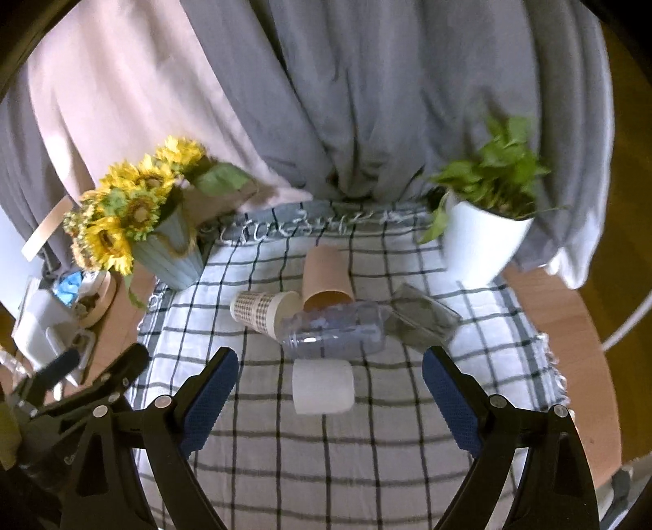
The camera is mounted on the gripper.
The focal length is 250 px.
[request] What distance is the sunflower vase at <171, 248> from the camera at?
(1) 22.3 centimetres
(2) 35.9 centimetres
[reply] (2)
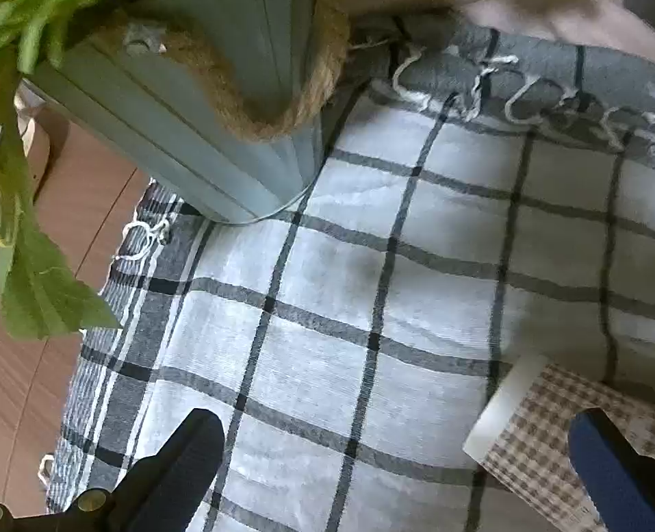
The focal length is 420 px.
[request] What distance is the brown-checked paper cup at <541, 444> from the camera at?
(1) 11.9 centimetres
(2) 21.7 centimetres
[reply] (1)
